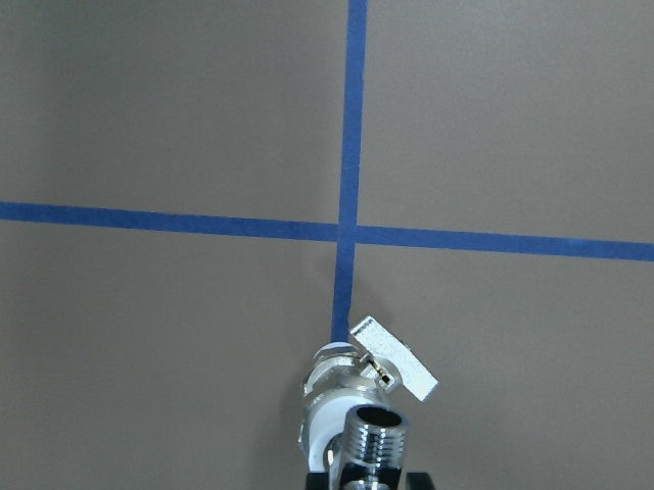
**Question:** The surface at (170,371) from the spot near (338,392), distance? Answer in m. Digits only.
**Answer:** 0.121

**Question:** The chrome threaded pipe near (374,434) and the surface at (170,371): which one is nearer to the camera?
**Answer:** chrome threaded pipe near (374,434)

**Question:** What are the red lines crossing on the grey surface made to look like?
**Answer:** The lines are blue, like strips of tape.

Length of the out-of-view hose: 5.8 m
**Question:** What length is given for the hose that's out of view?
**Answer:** 5.8 m

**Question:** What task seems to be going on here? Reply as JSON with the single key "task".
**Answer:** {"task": "bringing a threaded metal part to a valve-like fitting, perhaps to join them"}

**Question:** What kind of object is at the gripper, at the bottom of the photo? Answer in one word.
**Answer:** Pipe

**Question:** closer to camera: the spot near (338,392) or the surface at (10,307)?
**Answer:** spot near (338,392)

